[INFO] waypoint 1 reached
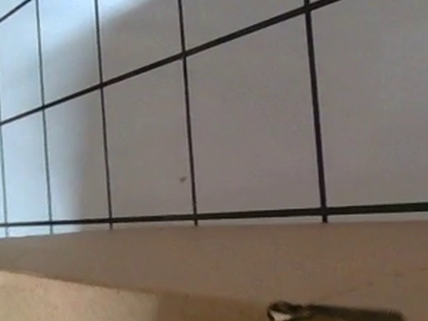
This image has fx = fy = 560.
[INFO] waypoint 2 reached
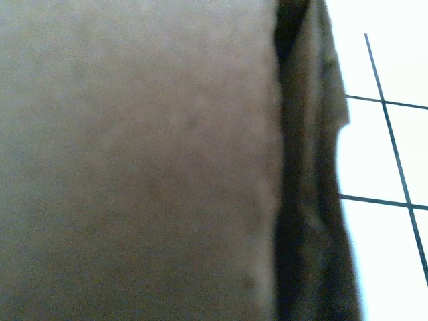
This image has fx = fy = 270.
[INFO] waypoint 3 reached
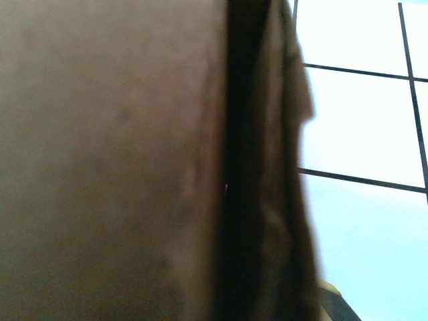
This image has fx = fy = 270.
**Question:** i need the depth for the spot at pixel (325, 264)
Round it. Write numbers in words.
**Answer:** sixteen centimetres

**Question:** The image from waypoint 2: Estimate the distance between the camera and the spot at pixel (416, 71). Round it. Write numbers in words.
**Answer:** twenty-six centimetres

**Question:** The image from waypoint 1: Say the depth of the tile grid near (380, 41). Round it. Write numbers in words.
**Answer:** twenty-four centimetres

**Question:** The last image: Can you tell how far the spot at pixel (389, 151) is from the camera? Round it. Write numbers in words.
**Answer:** nineteen centimetres

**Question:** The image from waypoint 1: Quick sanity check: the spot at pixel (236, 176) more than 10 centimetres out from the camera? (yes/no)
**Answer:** yes

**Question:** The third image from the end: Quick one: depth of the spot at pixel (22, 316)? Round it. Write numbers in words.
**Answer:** fourteen centimetres

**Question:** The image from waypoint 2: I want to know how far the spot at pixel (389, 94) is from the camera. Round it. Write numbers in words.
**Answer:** twenty-four centimetres

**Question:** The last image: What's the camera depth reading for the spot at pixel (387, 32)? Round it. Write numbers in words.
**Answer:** twenty-four centimetres

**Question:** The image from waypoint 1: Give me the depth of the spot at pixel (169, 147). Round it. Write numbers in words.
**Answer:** thirty-six centimetres

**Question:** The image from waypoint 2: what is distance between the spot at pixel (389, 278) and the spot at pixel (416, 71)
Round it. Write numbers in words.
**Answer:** twenty-one centimetres

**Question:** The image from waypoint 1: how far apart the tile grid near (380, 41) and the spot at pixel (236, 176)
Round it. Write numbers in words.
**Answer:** eleven centimetres

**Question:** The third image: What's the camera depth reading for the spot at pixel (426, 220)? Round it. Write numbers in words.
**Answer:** seventeen centimetres

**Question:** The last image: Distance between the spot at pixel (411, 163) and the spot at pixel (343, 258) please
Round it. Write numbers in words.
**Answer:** nine centimetres

